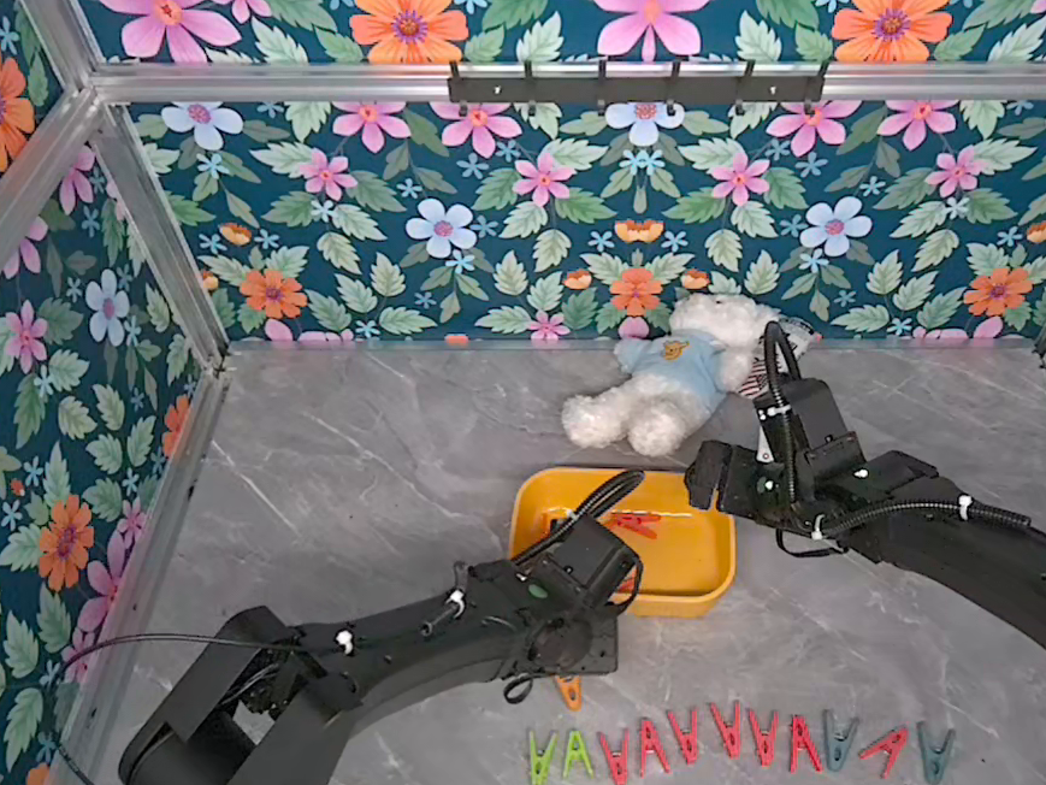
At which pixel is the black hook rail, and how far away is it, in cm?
(531, 90), 93.6 cm
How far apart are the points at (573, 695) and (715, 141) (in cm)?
64.1
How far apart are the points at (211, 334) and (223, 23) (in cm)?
45.1
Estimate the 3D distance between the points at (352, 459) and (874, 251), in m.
0.724
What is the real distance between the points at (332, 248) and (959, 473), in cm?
84.4
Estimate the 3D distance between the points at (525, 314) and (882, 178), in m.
0.493
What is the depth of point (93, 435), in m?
1.007
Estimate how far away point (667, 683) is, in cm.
92.5
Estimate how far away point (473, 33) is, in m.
0.926
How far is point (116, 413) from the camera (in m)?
1.050
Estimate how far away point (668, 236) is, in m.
1.129
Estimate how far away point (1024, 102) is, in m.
0.991
